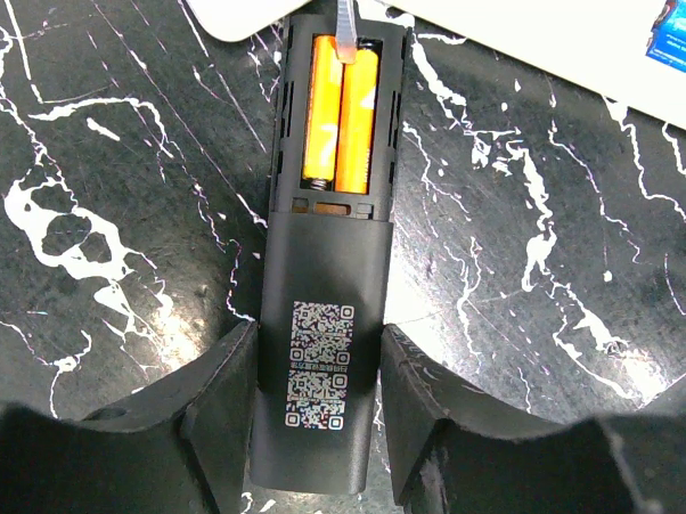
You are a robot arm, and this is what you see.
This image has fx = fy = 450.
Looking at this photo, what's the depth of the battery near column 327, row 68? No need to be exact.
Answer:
About 13 cm
